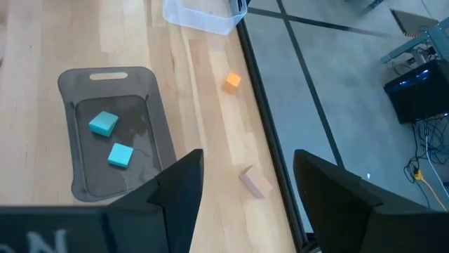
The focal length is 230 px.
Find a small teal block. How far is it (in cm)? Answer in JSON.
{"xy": [102, 125], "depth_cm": 36.7}
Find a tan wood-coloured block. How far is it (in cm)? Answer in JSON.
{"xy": [256, 183], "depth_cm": 45.4}
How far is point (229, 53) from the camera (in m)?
0.59
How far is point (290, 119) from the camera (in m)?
1.77
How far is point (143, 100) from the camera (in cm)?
44.8
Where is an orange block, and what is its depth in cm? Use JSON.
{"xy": [229, 87], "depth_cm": 52.8}
